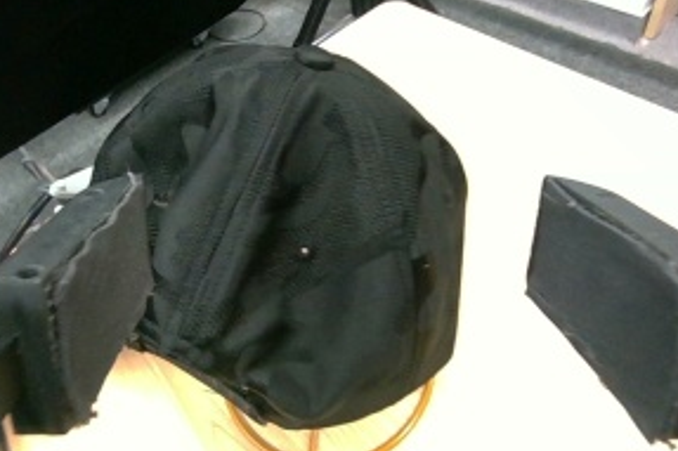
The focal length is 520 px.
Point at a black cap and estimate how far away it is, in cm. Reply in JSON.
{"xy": [303, 175], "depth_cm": 18.7}
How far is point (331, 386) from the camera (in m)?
0.190
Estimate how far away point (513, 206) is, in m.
0.429
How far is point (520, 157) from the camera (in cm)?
46.0
